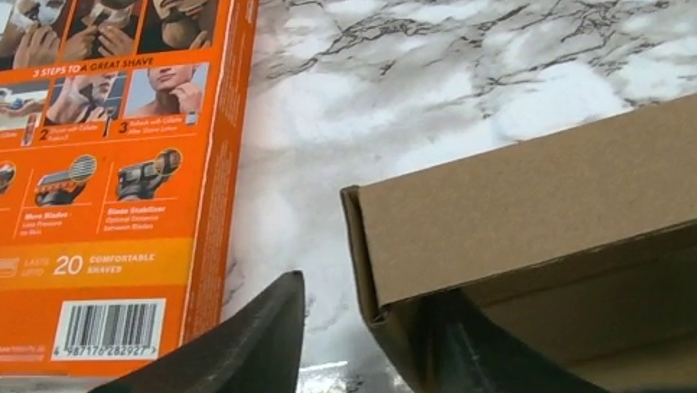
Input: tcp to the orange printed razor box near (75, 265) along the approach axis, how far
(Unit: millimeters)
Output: 22 mm.
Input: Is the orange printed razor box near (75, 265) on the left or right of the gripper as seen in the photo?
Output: Left.
